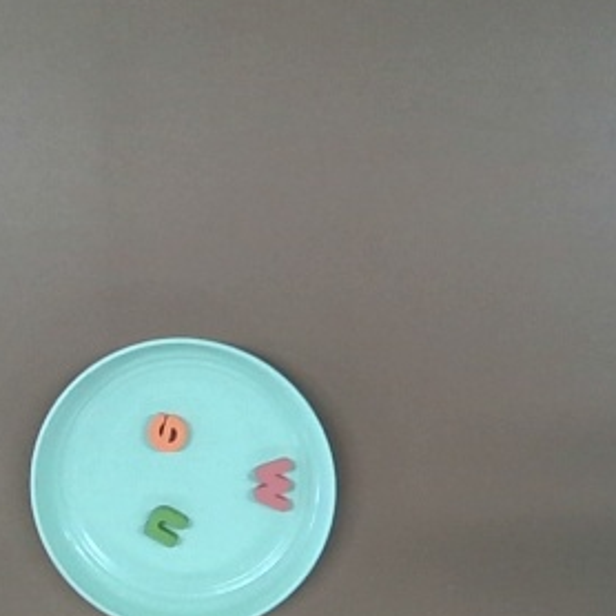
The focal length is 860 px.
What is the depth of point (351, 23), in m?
0.54
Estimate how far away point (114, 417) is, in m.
0.57
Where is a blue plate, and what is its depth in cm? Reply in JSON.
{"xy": [202, 568], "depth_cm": 58.4}
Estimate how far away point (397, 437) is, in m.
0.57
